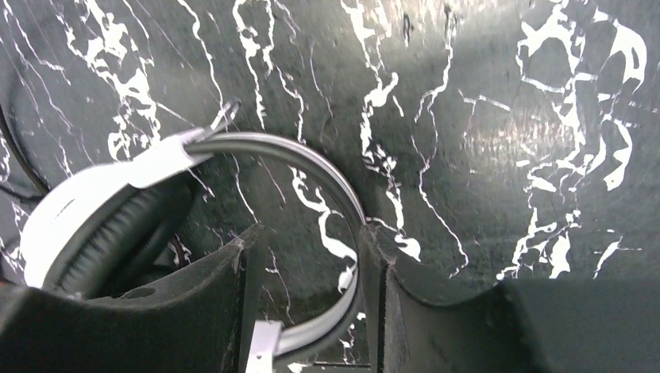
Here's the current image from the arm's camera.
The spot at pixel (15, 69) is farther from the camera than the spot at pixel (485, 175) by 61 millimetres.
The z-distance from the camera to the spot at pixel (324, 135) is 211 millimetres.
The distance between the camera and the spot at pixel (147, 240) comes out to 214 millimetres.
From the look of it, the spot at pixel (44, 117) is 264 millimetres from the camera.
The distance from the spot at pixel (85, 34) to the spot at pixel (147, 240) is 145 millimetres.
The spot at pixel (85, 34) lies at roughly 229 millimetres from the camera.
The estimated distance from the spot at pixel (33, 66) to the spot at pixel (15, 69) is 19 millimetres.
